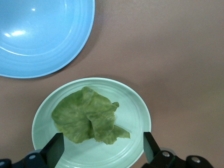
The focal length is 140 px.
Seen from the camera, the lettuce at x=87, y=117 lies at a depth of 221 mm.
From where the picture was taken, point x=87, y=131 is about 236 mm away.
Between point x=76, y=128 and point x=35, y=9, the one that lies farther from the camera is point x=76, y=128.
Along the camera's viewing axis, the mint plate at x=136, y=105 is 241 mm out.
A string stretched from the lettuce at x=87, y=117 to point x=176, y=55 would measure 190 mm.
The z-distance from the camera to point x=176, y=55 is 243 mm.
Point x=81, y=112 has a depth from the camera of 211 mm.
